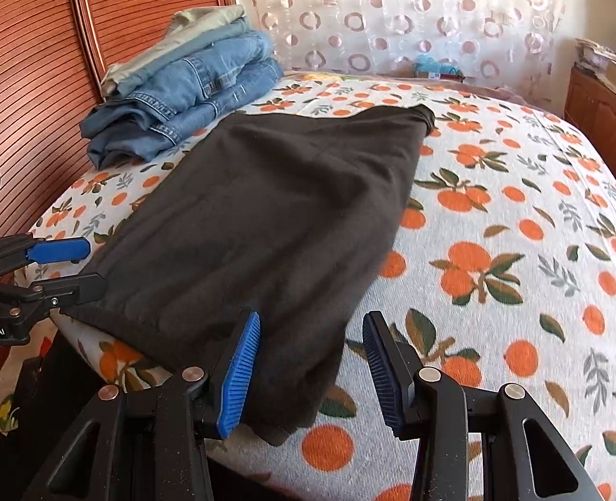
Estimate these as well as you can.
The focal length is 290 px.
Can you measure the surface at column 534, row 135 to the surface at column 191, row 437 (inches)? 16.0 in
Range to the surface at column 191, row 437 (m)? 0.057 m
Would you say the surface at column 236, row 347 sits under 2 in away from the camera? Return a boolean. False
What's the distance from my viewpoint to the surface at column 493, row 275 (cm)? 14.7 cm
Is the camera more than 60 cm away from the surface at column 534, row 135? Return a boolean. False
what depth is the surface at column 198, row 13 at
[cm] 33.5 cm
